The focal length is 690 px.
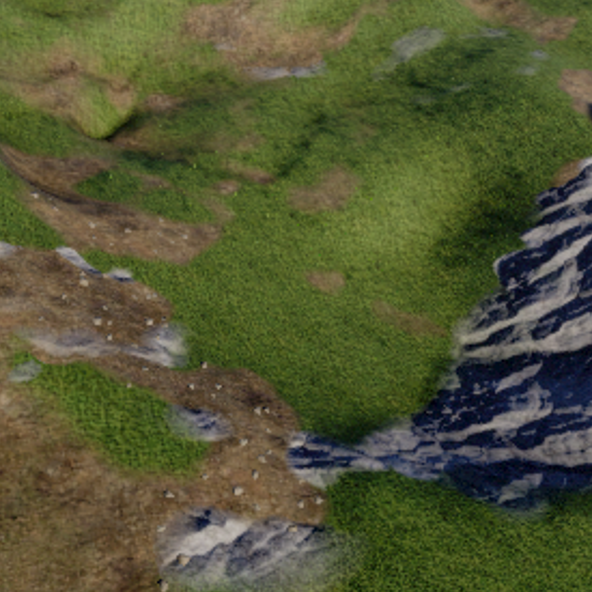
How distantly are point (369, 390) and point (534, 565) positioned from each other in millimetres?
9040

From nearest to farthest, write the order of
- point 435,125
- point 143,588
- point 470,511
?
1. point 143,588
2. point 470,511
3. point 435,125

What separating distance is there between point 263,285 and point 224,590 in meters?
15.3

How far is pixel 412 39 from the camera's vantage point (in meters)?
45.5

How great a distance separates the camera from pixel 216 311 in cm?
2690

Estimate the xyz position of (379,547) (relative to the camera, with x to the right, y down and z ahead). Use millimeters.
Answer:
(2068, 6634, 18866)

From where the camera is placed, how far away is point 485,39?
150 feet

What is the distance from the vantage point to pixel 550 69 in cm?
4246

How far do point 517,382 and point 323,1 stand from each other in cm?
3026

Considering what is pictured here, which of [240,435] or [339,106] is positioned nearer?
[240,435]

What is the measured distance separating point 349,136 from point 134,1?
57.4ft

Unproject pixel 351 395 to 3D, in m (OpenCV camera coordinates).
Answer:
(1.89, 3.66, 26.27)

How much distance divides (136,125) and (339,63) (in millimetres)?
13921

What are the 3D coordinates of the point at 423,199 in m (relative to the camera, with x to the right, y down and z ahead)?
(6.28, -5.04, 36.92)

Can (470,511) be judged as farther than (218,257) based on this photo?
No

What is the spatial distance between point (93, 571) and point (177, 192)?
20480 millimetres

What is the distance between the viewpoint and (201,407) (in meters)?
20.9

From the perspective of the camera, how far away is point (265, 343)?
2672cm

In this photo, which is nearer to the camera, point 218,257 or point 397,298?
point 218,257

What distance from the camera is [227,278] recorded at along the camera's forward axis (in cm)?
2883

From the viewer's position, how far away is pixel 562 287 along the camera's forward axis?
32304 mm

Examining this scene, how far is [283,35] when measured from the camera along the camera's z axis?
148 feet

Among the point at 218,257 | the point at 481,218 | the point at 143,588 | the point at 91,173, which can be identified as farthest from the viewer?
the point at 481,218
